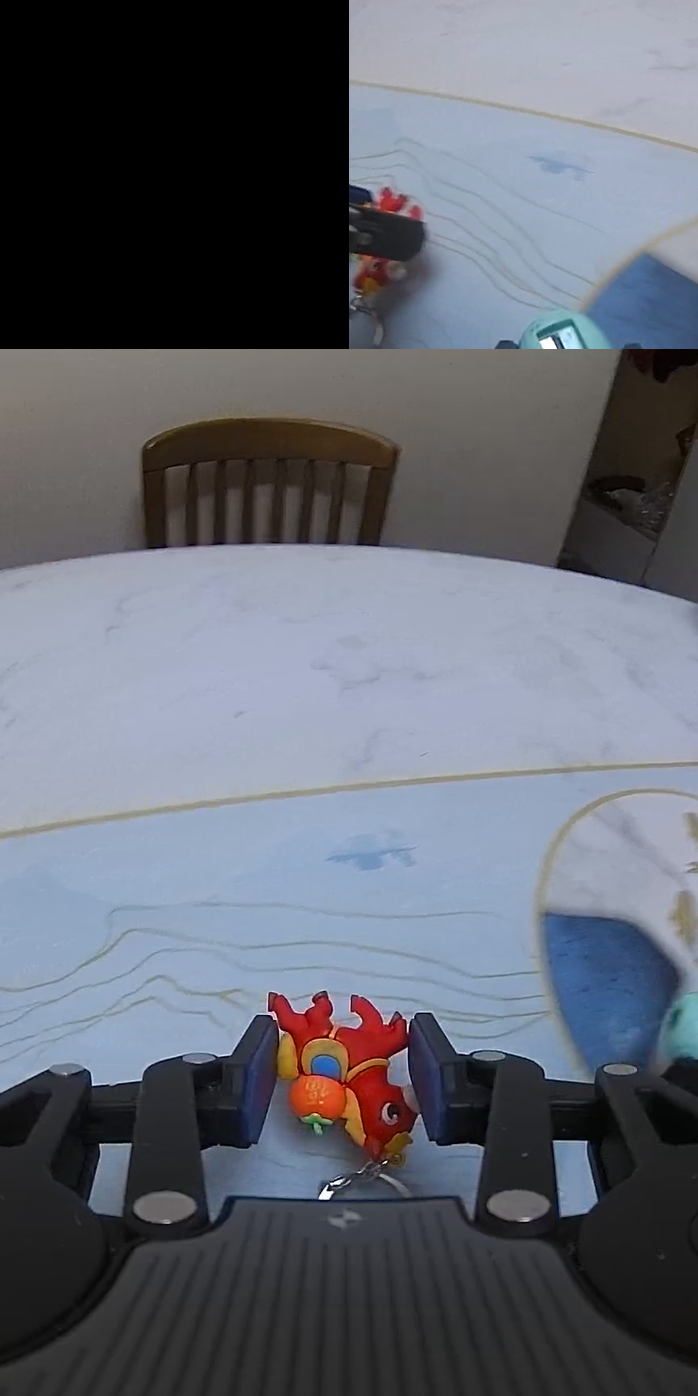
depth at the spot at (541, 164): 0.287 metres.
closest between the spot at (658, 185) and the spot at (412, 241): The spot at (412, 241).
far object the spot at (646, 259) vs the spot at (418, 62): The spot at (418, 62).
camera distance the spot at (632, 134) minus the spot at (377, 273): 0.082 metres.
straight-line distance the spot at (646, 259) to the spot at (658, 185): 0.052 metres.
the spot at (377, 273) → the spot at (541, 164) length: 0.117 metres.
